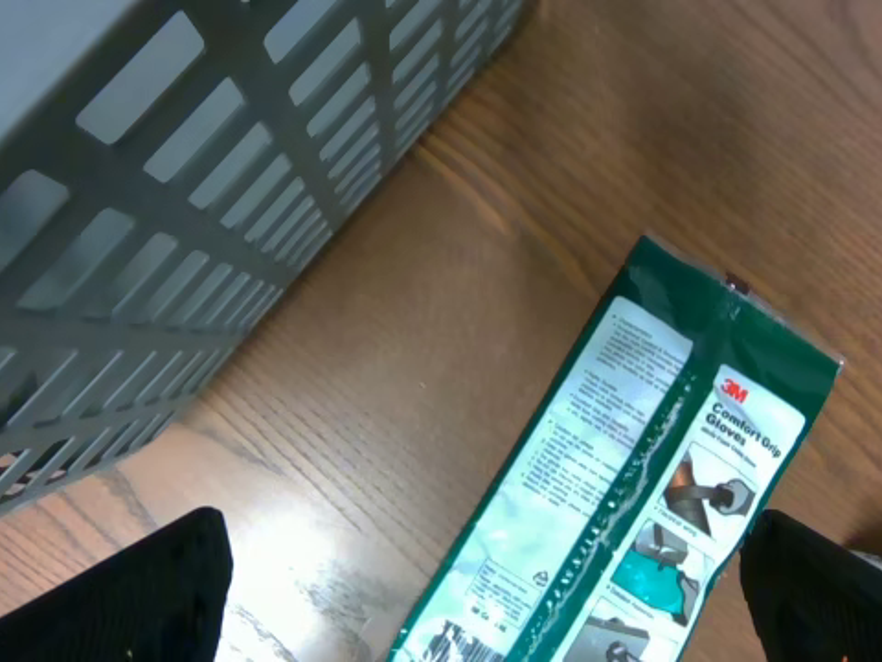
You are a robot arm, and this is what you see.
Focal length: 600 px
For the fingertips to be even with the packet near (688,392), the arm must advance 212 mm.
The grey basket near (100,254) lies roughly 102 mm from the fingertips.
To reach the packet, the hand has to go right.
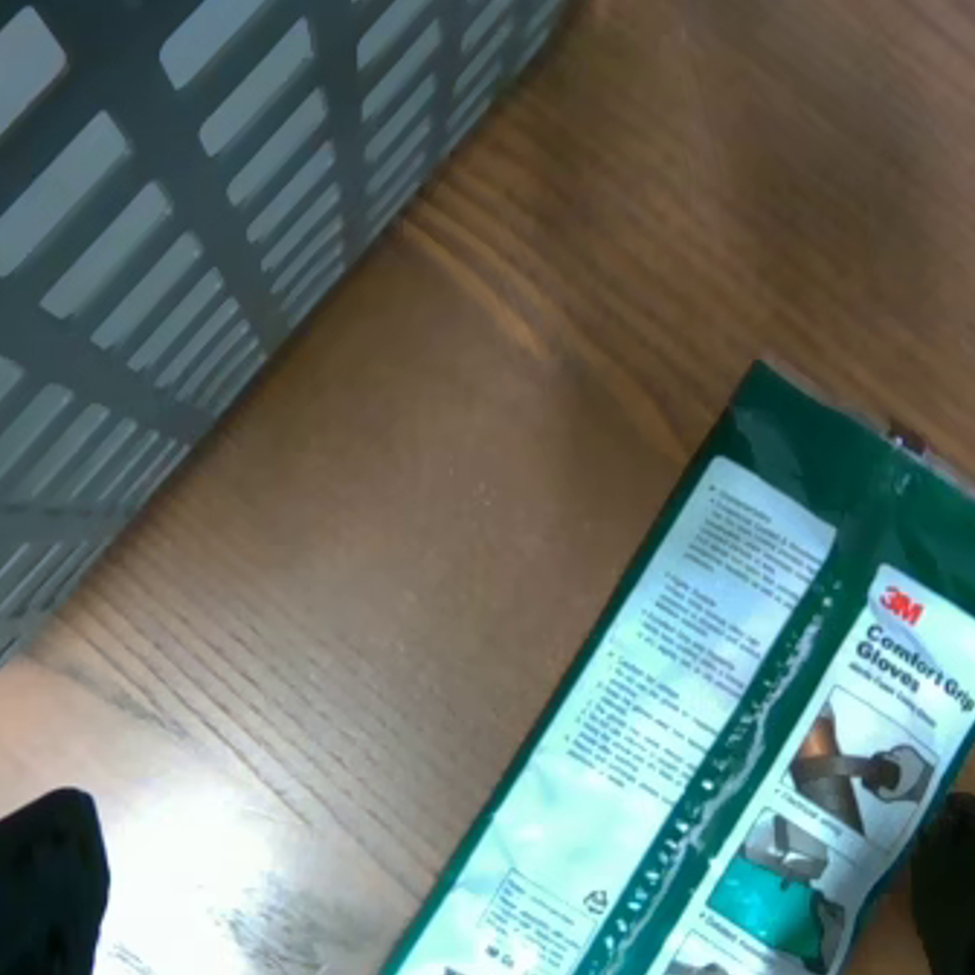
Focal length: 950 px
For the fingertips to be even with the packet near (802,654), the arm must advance 202 mm.
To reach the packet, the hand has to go right.
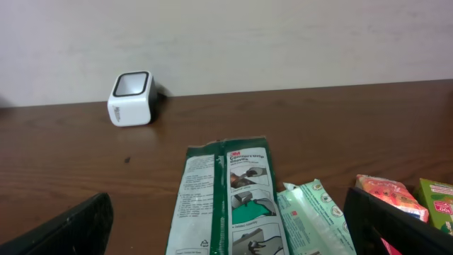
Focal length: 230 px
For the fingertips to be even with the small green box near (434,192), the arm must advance 124 mm.
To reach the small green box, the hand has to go right.
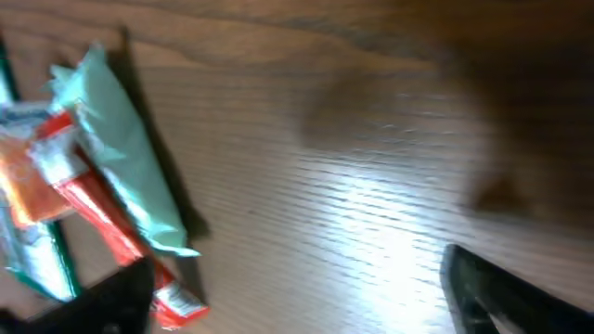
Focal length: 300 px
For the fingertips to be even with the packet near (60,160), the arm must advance 64 mm.
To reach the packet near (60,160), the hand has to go left.
